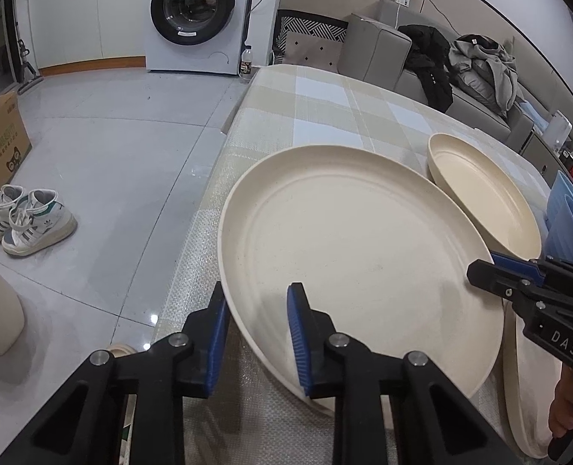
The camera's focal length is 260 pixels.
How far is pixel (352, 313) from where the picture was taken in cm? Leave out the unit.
16.3

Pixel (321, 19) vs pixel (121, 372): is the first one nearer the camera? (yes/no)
no

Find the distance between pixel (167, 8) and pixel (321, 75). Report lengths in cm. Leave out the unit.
172.3

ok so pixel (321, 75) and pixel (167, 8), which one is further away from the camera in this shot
pixel (167, 8)

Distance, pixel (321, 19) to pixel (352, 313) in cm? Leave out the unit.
273.3

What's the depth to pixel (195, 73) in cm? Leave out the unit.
169.9

